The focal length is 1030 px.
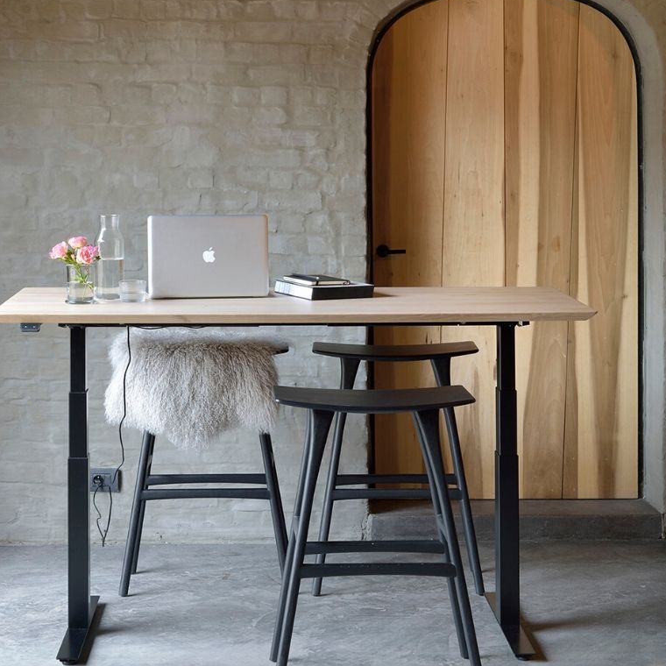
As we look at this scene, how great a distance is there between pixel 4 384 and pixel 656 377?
2467 millimetres

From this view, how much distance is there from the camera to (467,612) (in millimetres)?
2702

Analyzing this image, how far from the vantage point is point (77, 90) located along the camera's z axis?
375cm

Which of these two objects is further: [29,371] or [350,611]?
[29,371]

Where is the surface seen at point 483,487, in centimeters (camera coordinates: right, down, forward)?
(60, 62, 416)

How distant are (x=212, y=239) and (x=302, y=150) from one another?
994mm

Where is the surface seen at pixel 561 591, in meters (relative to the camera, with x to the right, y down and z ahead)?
(0.74, 0.85, 3.43)

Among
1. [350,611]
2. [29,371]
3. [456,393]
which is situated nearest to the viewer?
[456,393]

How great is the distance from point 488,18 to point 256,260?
5.27 feet

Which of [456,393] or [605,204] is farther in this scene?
[605,204]

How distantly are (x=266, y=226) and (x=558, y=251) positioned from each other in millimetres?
1508

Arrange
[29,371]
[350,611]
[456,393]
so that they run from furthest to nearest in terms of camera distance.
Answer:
1. [29,371]
2. [350,611]
3. [456,393]

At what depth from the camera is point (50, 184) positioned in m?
3.77

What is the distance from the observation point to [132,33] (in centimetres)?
374

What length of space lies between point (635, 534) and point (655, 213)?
1.22 metres

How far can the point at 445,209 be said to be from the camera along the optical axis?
4018mm

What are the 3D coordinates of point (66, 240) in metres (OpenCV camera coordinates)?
(-0.99, -0.34, 3.79)

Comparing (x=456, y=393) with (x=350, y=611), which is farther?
(x=350, y=611)

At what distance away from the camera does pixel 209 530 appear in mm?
3917

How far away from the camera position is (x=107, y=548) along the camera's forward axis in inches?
152

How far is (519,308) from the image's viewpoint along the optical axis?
2.85 m

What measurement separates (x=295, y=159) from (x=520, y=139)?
2.93ft

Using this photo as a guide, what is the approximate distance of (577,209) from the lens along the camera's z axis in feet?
13.3
